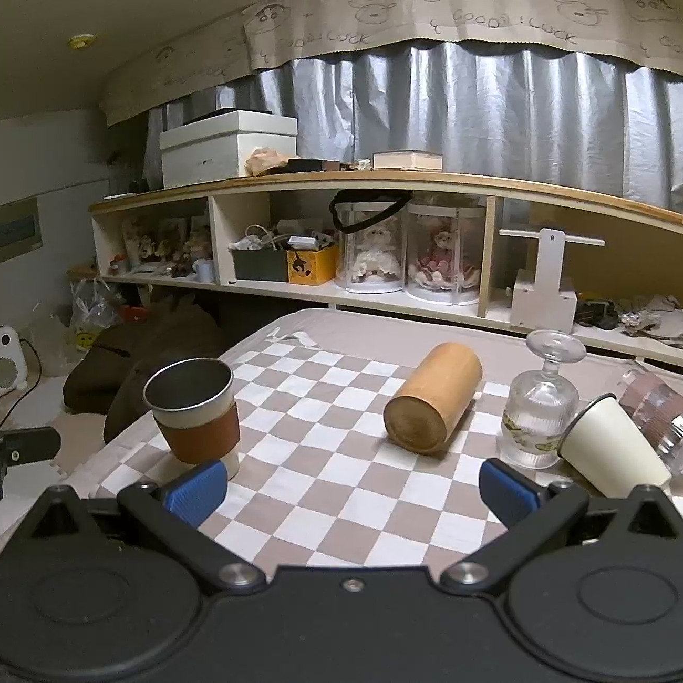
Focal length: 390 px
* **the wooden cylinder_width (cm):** 6.6
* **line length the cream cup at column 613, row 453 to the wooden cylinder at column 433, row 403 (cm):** 17.4
